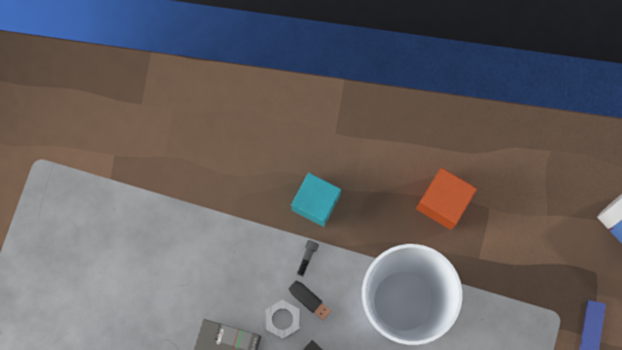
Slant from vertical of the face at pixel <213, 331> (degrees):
90°
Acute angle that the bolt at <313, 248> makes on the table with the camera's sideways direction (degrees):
68°
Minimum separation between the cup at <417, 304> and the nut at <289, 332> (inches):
3 in
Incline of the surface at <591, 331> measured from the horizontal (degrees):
0°
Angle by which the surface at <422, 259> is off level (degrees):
81°
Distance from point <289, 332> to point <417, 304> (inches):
5 in
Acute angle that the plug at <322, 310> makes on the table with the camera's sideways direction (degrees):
42°
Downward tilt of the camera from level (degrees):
78°
